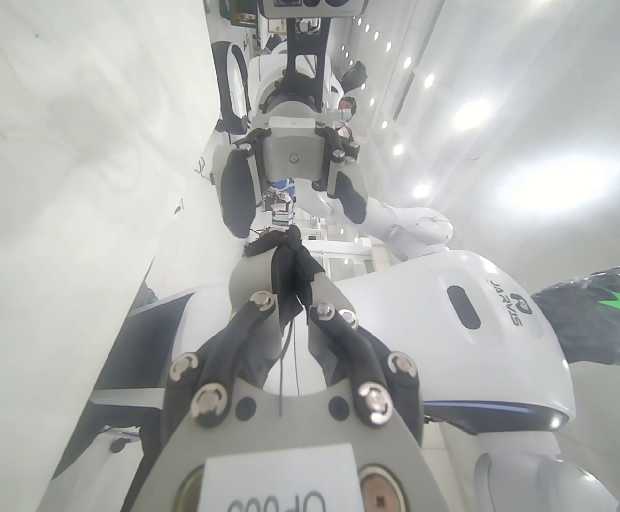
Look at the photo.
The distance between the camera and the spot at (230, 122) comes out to 2.15 metres.
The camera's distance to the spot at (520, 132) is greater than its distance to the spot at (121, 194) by 2.65 metres.
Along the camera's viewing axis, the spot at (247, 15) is 2.37 metres out.
